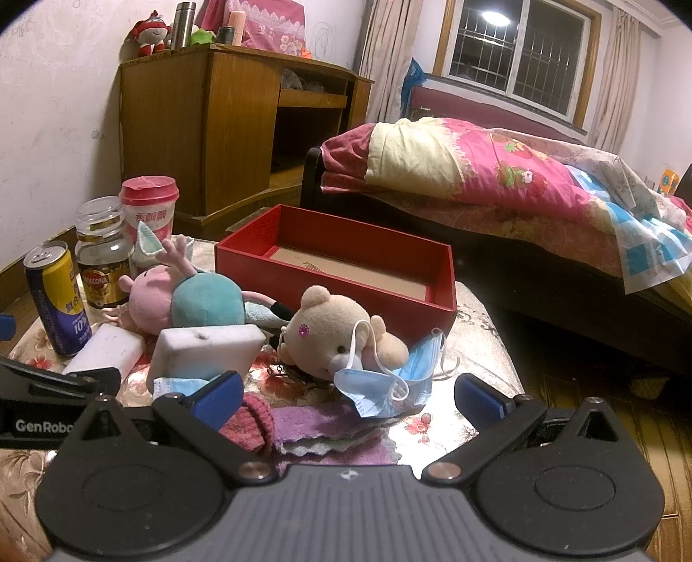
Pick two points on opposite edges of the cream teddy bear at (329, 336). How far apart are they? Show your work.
True size ≈ 9.5 cm
Edges: (291, 318), (398, 368)
Size in pixels = √((398 - 291)² + (368 - 318)²) = 118 px
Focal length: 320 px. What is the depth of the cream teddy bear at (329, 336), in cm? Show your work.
Distance = focal length · true size / size in pixels = 320 · 9.5 / 118 = 25.8 cm
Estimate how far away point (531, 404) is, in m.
0.080
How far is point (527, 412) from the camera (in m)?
0.076
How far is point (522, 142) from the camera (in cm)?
78.2
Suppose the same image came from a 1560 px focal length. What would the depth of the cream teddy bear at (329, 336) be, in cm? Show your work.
Distance = focal length · true size / size in pixels = 1560 · 9.5 / 118 = 125.6 cm
